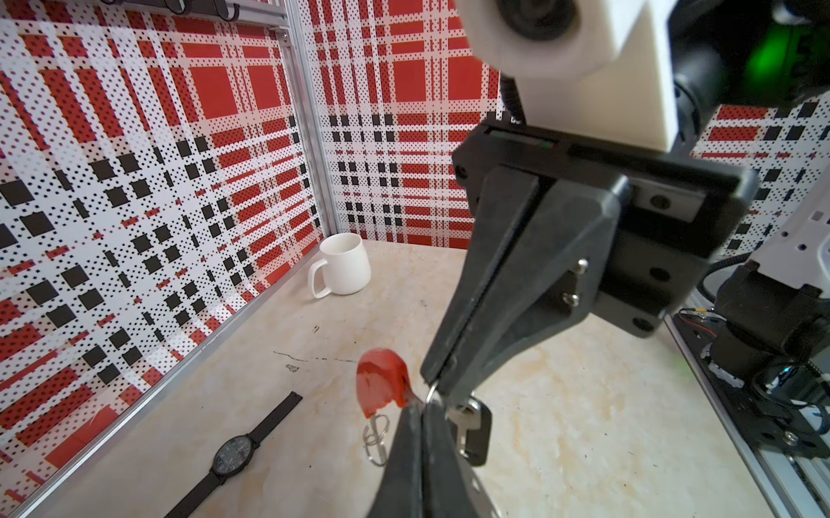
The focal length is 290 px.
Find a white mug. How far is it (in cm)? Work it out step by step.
Position in the image: (344, 263)
Endpoints: (309, 268), (368, 260)
Size in the image = √((368 − 309)² + (268 − 260)²) = 60 px
Real size ≈ 10.8 cm
Distance = focal length × real size / size in the image = 290 × 10.8 / 60 = 52.2 cm
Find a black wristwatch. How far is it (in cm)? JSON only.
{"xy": [234, 454], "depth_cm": 33.4}
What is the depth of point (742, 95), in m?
0.148
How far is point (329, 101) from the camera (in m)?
0.672
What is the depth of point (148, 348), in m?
0.452
